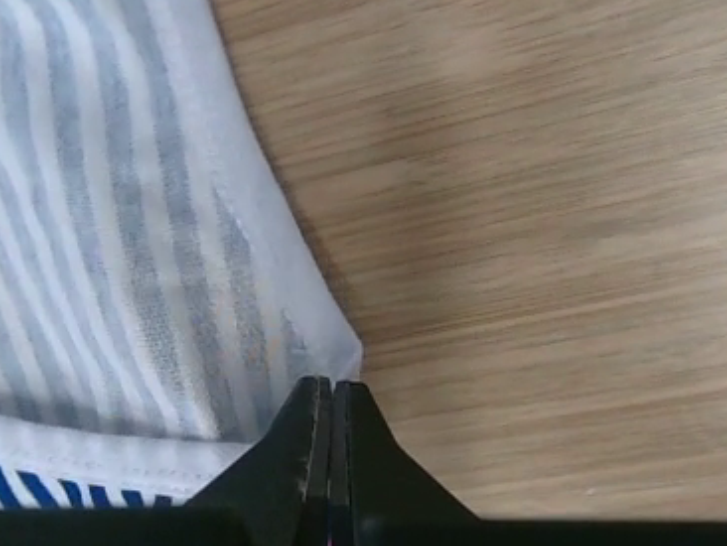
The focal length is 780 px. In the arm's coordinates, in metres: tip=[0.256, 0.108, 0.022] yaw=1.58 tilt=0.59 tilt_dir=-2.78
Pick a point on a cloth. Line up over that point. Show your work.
Cloth: at (18, 278)
Spot straight below the gripper: (347, 374)
Offset right in the picture ≈ -0.072 m
Offset up in the picture ≈ 0.017 m
Picture right, in the arm's axes = (cos(yaw), sin(yaw)) = (cos(1.58), sin(1.58)) = (-0.009, 1.000)
Picture up, in the arm's axes = (-sin(yaw), cos(yaw)) = (-1.000, -0.009)
Move = offset right × picture right + offset up × picture up = -0.072 × (-0.009, 1.000) + 0.017 × (-1.000, -0.009) = (-0.016, -0.072) m
Target = tip + move = (0.256, 0.108) + (-0.016, -0.072) = (0.240, 0.036) m
Length of the move = √((-0.016)² + (-0.072)²) = 0.074 m
Lined up before the move (within 0.02 m)? 0.074 ≥ 0.02, so no
